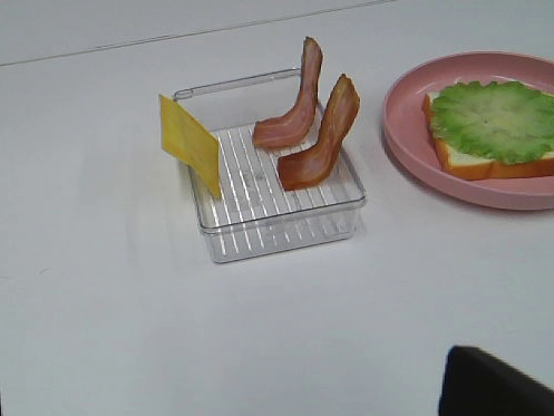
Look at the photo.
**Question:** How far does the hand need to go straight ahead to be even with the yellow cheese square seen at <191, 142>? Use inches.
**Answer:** 15.2 inches

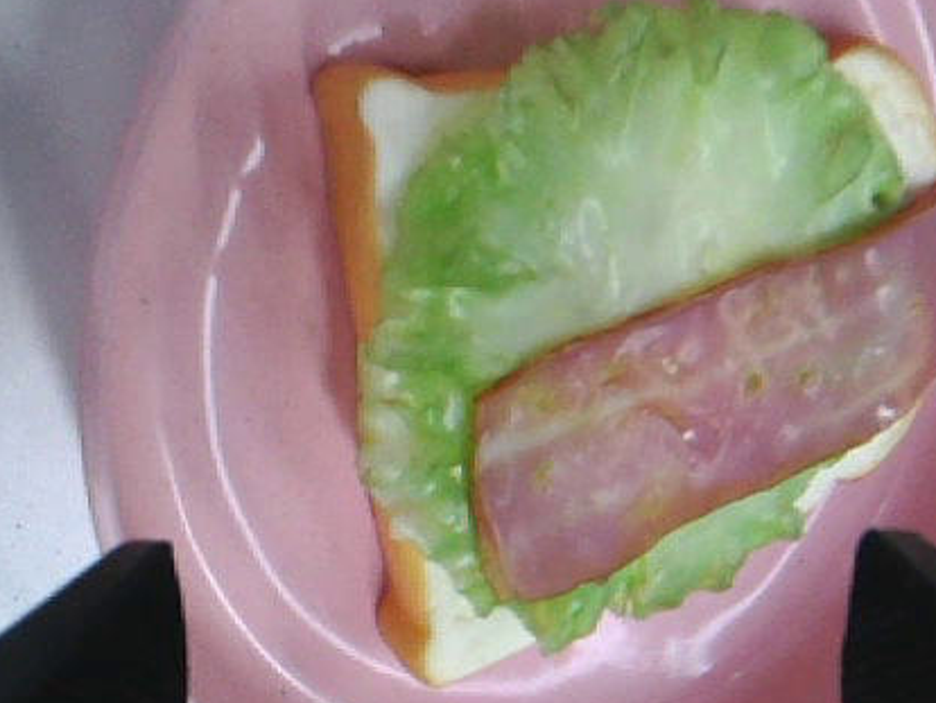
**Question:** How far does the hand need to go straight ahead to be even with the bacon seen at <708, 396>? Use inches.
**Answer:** 3.3 inches

